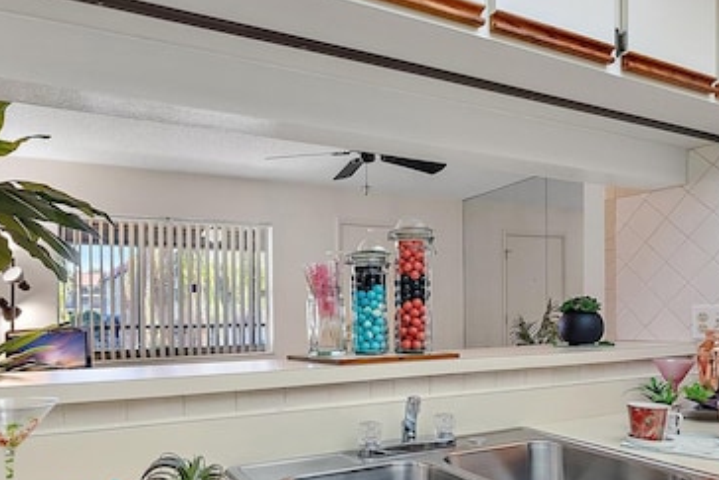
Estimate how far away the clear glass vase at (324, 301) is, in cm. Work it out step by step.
Opposite edges: (323, 261), (327, 356)
Physical size ≈ 24.7 cm
Size in pixels = √((327 − 323)² + (356 − 261)²) = 95 px
Focal length ≈ 580 px
Depth = focal length × physical size ÷ size in pixels = 580 × 24.7 ÷ 95 = 150.8 cm
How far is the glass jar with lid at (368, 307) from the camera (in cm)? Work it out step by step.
Opposite edges: (369, 245), (368, 355)
Physical size ≈ 27.6 cm
Size in pixels = √((369 − 368)² + (355 − 245)²) = 110 px
Depth = focal length × physical size ÷ size in pixels = 580 × 27.6 ÷ 110 = 145.5 cm
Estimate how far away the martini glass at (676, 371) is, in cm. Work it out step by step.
Opposite edges: (652, 364), (694, 364)
Physical size ≈ 12.0 cm
Size in pixels = 694 − 652 = 42 px
Depth = focal length × physical size ÷ size in pixels = 580 × 12.0 ÷ 42 = 165.7 cm
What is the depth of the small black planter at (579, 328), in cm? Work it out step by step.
Opposite edges: (559, 328), (605, 328)
Physical size ≈ 14.7 cm
Size in pixels = 605 − 559 = 46 px
Depth = focal length × physical size ÷ size in pixels = 580 × 14.7 ÷ 46 = 185.3 cm
